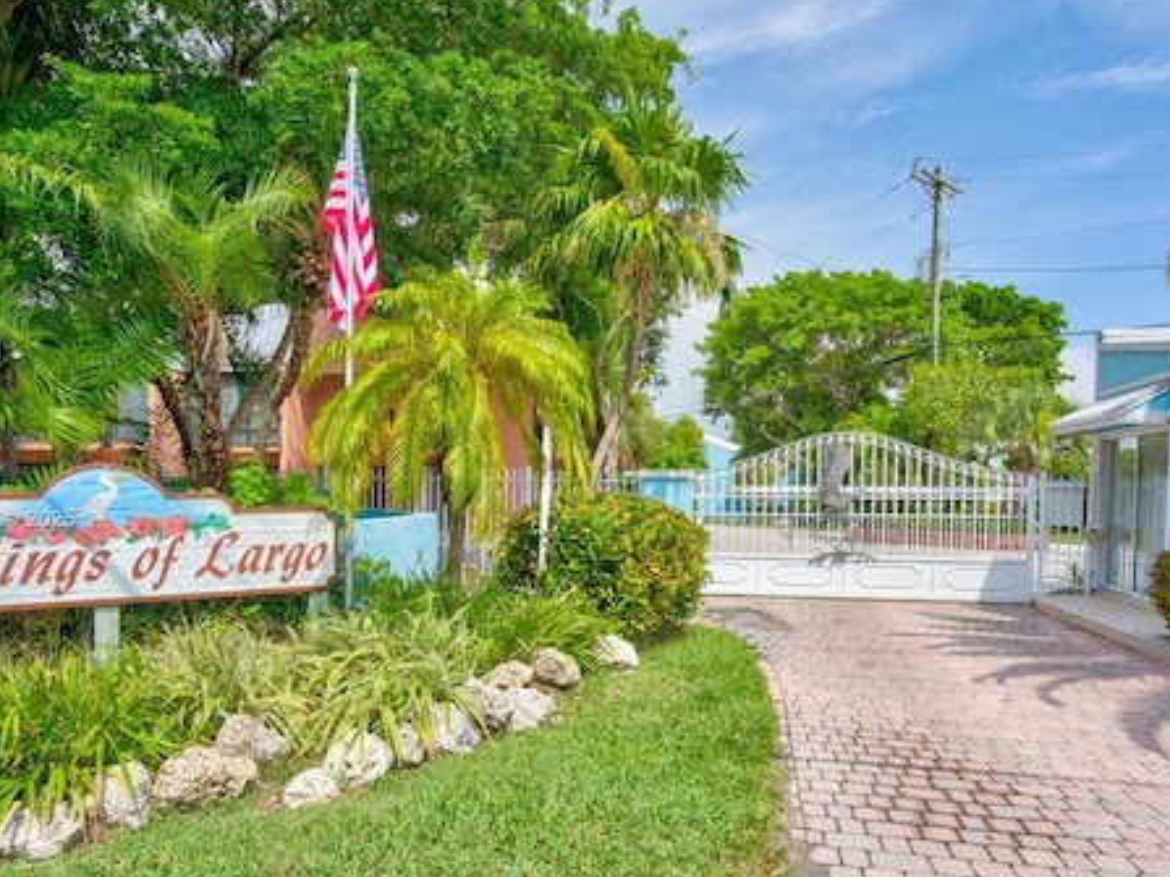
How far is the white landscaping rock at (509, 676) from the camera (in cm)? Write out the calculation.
Opposite edges: (480, 679), (533, 671)
Physical size: about 39.6 cm
Size in the image = sqrt((533 - 480)^2 + (679 - 671)^2) = 54 px
Focal length: about 760 px
Depth = focal length * physical size / size in the image = 760 * 39.6 / 54 = 557.3 cm
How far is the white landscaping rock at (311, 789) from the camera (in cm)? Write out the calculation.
Opposite edges: (281, 795), (339, 784)
Physical size: about 31.3 cm
Size in the image = sqrt((339 - 281)^2 + (795 - 784)^2) = 59 px
Depth = focal length * physical size / size in the image = 760 * 31.3 / 59 = 403.2 cm
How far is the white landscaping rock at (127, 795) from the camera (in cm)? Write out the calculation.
Opposite edges: (130, 761), (130, 828)
Physical size: about 32.7 cm
Size in the image = 828 - 761 = 67 px
Depth = focal length * physical size / size in the image = 760 * 32.7 / 67 = 370.9 cm
